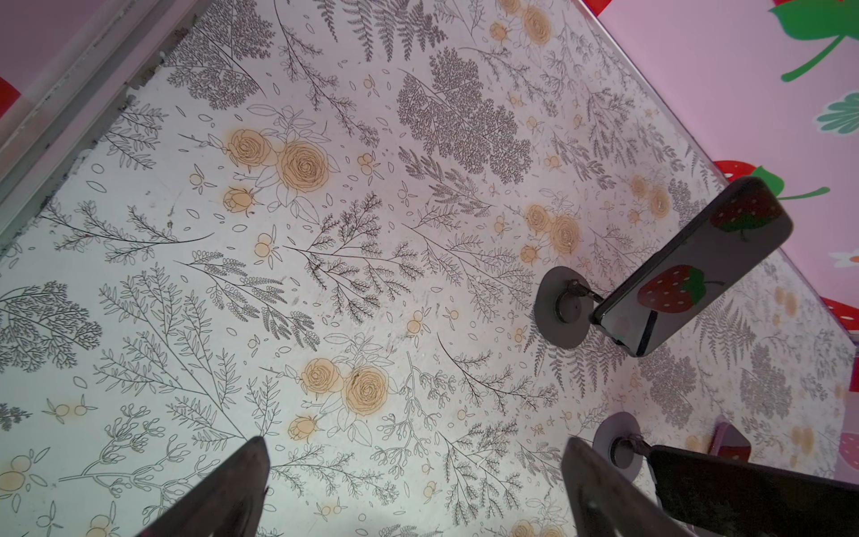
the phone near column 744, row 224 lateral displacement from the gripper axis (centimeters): 25 to the right
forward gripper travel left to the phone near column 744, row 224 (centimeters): 16
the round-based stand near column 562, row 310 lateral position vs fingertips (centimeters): 15 to the right
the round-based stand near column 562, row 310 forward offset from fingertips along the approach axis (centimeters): 21
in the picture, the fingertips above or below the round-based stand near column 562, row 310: below
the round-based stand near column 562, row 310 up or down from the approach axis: down
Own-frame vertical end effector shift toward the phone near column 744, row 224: up
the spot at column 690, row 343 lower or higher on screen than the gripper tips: higher
